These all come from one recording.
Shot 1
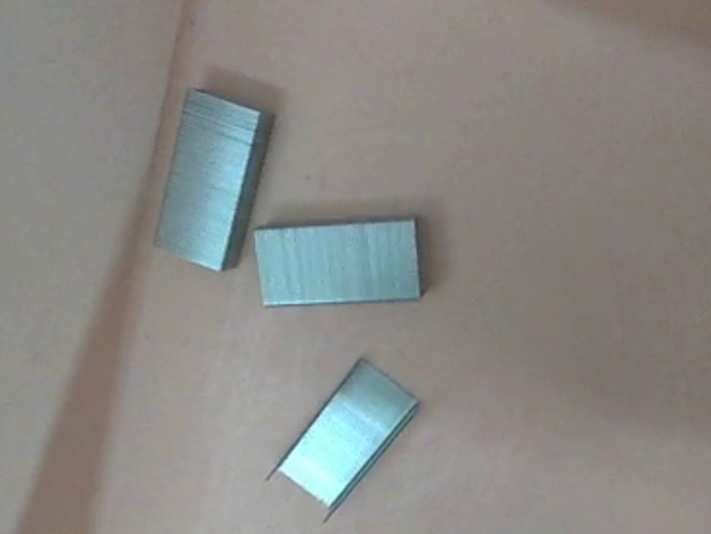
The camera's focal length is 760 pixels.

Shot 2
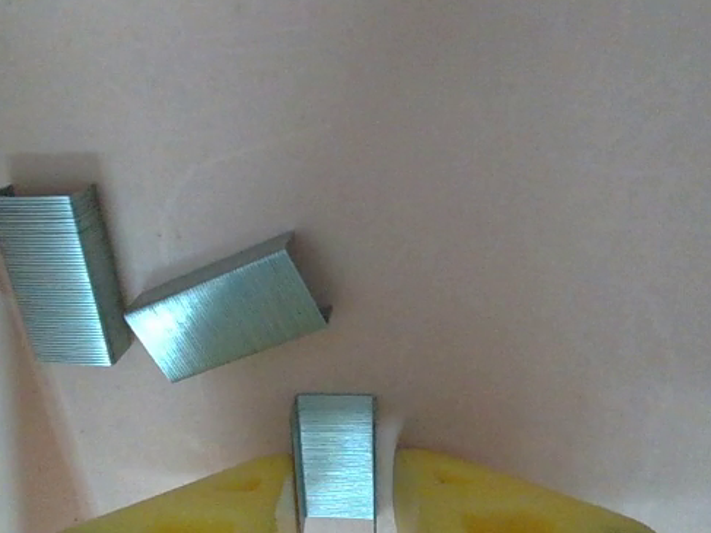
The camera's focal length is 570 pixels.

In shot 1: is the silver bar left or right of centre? left
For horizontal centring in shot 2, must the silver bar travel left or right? right
